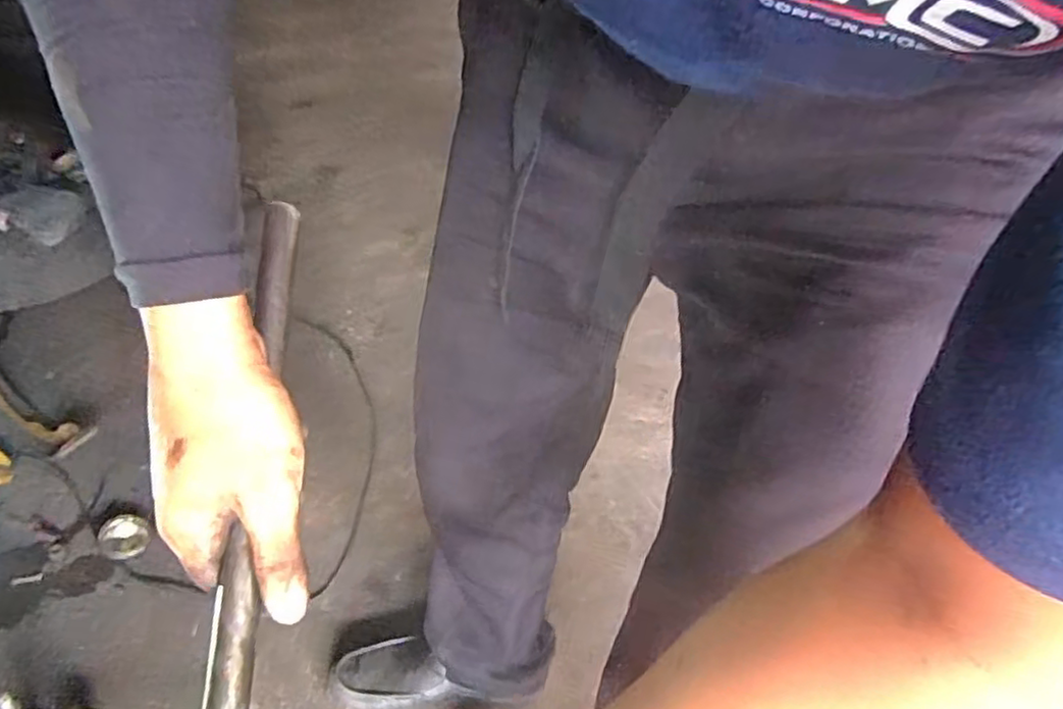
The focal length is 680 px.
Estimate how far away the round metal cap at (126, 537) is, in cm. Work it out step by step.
Edges: (96, 537), (151, 537)
Physical span ~ 8.7 cm
Apparent span = 151 - 96 = 55 px
Depth = focal length * physical span / apparent span = 680 * 8.7 / 55 = 107.6 cm
